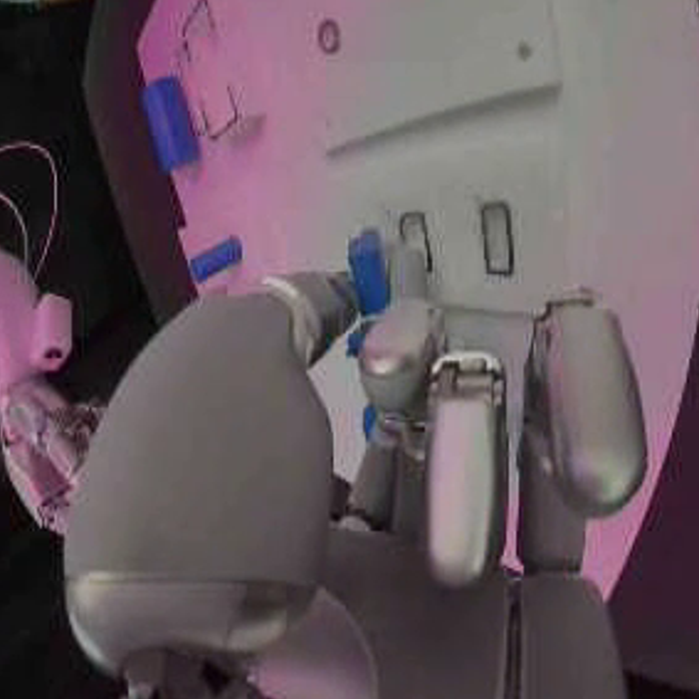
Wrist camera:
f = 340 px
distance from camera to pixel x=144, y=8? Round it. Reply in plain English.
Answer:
The camera is 8 inches from pixel x=144, y=8.
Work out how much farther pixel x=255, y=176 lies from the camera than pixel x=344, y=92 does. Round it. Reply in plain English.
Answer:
Pixel x=255, y=176 is 3 inches farther back.
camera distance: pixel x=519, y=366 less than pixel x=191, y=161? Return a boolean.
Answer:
True
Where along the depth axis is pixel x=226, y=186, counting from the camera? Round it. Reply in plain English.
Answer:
Roughly 9 inches from the viewpoint.
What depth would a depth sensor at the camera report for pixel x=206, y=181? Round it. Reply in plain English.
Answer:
It's 10 inches away.
